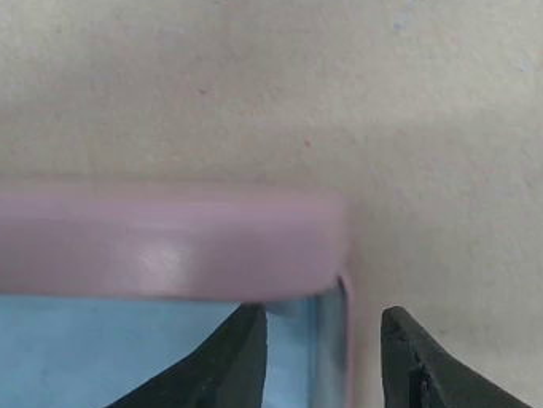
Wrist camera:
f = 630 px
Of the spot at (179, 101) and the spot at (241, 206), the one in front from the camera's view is the spot at (241, 206).
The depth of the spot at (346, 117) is 165 mm.
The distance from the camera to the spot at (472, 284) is 163 mm.
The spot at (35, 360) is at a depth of 185 mm.
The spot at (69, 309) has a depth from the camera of 182 mm.
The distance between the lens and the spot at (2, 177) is 185 mm.
